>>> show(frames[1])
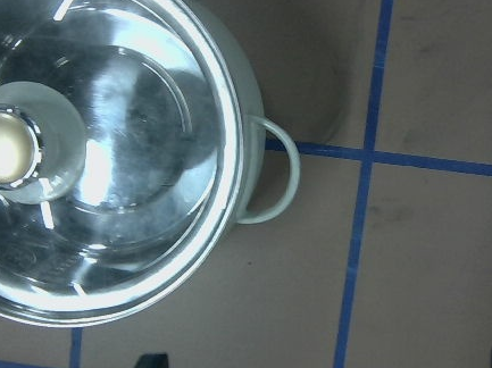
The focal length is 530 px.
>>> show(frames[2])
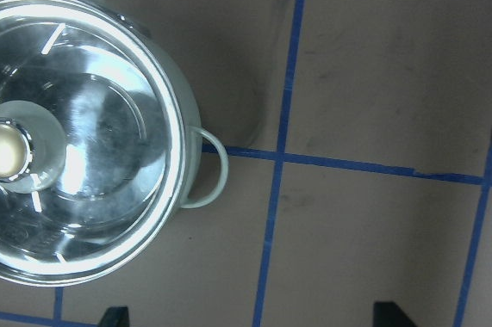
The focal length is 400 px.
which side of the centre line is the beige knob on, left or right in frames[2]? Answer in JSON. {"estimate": "left"}
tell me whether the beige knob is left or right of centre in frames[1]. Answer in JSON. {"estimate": "left"}
